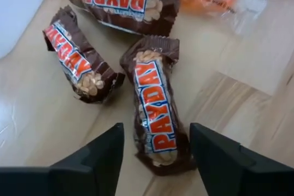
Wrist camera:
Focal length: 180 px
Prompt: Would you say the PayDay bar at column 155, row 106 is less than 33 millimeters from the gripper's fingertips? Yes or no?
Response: Yes

